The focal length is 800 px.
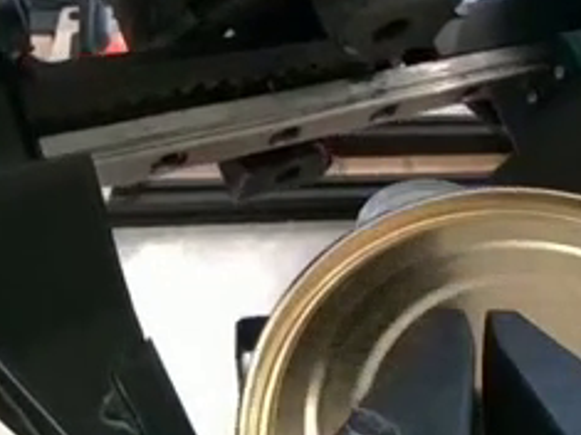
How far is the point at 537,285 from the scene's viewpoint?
0.121m

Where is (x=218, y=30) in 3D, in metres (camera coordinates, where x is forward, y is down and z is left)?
(0.131, -0.030, 0.011)

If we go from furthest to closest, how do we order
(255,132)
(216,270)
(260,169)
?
(216,270)
(260,169)
(255,132)

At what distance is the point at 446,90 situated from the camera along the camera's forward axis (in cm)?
14.5

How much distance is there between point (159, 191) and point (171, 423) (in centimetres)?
39.3

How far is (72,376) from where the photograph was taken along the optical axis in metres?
0.099

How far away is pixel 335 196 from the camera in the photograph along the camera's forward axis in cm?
48.6

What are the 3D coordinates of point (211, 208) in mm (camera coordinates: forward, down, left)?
(490, -5, 44)

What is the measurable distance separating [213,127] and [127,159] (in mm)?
14

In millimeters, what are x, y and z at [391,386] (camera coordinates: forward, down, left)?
(80, 17, -10)

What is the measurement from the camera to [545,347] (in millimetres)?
88

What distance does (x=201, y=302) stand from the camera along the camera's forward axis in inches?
17.94

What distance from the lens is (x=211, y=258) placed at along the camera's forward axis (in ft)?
1.564

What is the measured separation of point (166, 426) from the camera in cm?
10.4

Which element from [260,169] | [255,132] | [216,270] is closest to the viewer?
[255,132]

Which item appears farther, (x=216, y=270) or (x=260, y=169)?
(x=216, y=270)

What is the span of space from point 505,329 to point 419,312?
1.04 inches

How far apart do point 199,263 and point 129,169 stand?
0.352 meters

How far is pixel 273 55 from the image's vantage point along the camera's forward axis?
0.130 metres

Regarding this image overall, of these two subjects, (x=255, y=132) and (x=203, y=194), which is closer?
(x=255, y=132)

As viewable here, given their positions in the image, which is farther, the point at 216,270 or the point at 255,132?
the point at 216,270

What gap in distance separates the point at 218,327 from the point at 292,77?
0.326 meters

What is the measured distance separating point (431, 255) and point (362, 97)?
0.103 feet
